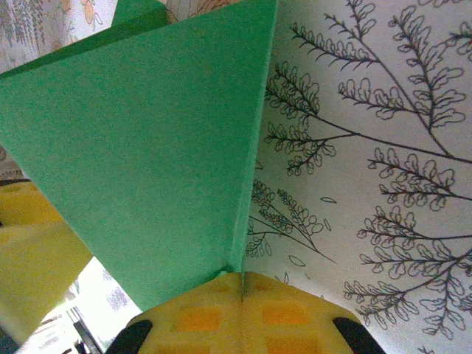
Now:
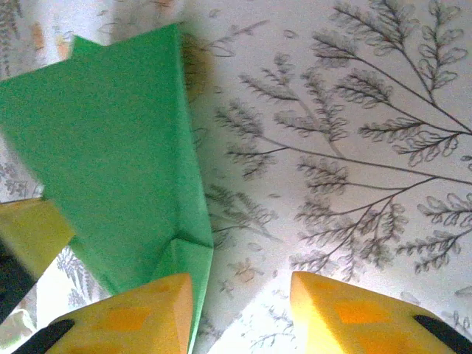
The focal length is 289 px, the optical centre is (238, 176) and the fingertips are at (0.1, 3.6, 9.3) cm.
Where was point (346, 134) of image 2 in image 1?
[460, 117]
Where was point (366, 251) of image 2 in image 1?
[469, 300]
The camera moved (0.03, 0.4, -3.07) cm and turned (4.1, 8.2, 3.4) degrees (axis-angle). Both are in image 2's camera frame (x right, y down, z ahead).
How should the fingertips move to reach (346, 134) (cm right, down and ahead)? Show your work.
In image 1: (460, 117)
Lens distortion: small
Without the rotation = (460, 117) rotated by (-4.1, -8.2, -3.4) degrees = (395, 132)
Parallax in x = 395 − 346 = 49 px
Pixels from centre = 395 − 238 = 157 px
Depth = (focal length × move right − pixels from centre × move ahead) / parallax = (289 × 0.03 − 157 × (-3.07)) / 49 = (8.67 − (-481.99)) / 49 = 490.66 / 49 = 10.0 cm
Right of the camera = (x − centre x) × depth / focal length = (346 − 238) × 10.0 / 289 = 3.7 cm
Down from the camera = (y − centre y) × depth / focal length = (134 − 176) × 10.0 / 289 = -1.5 cm
Offset = (right, down, depth) − fingertips = (3.7, -1.5, 10.0) − (0.1, 3.6, 9.3) = (3.6, -5.1, 0.7) cm
Between the fingers? no
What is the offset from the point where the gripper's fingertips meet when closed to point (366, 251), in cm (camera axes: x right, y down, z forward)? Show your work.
In image 1: (469, 300)
Lens distortion: small
Without the rotation = (469, 300) rotated by (-4.1, -8.2, -3.4) degrees = (420, 300)
Parallax in x = 420 − 366 = 54 px
Pixels from centre = 420 − 238 = 182 px
Depth = (focal length × move right − pixels from centre × move ahead) / parallax = (289 × 0.03 − 182 × (-3.07)) / 54 = (8.67 − (-558.74)) / 54 = 567.41 / 54 = 10.5 cm
Right of the camera = (x − centre x) × depth / focal length = (366 − 238) × 10.5 / 289 = 4.7 cm
Down from the camera = (y − centre y) × depth / focal length = (251 − 176) × 10.5 / 289 = 2.7 cm
Offset = (right, down, depth) − fingertips = (4.7, 2.7, 10.5) − (0.1, 3.6, 9.3) = (4.6, -0.9, 1.2) cm
Between the fingers? maybe
